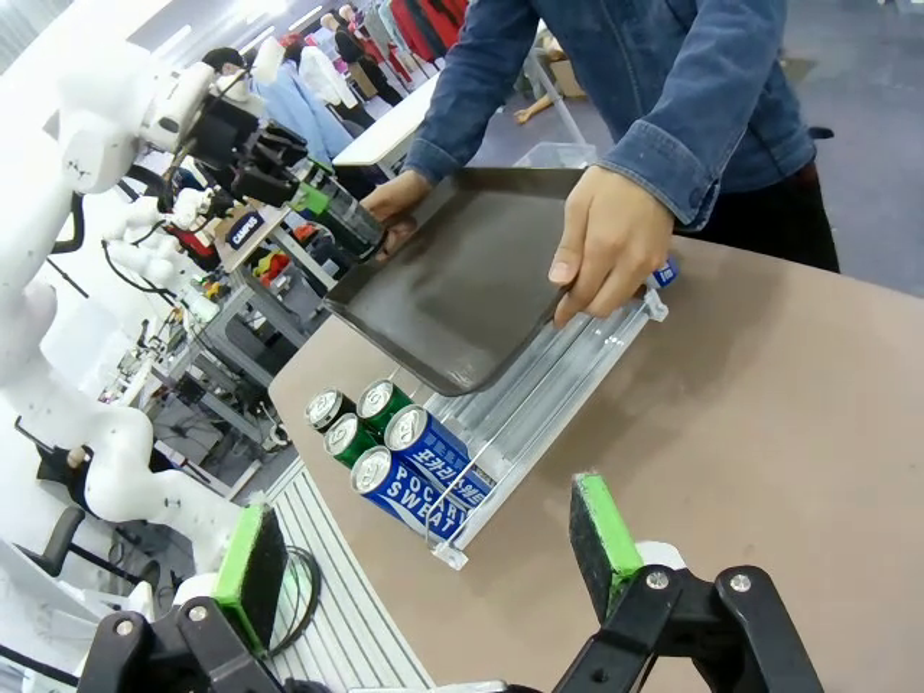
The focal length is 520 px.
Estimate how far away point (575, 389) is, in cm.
59.4
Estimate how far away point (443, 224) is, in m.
0.705
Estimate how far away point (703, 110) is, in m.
0.381
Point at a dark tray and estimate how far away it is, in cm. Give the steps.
Location: (464, 296)
Edge pixels: (391, 357), (577, 171)
Span in the image = √((577 − 391)² + (357 − 171)²) = 263 px
True span ≈ 28.8 cm
Distance = focal length × true span / span in the image = 520 × 28.8 / 263 = 56.9 cm
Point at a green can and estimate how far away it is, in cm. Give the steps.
Location: (383, 397)
Edge pixels: (364, 424), (397, 387)
Span in the image = √((397 − 364)² + (424 − 387)²) = 50 px
True span ≈ 5.3 cm
Distance = focal length × true span / span in the image = 520 × 5.3 / 50 = 55.1 cm
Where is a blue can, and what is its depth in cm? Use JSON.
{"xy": [383, 480], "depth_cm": 47.9}
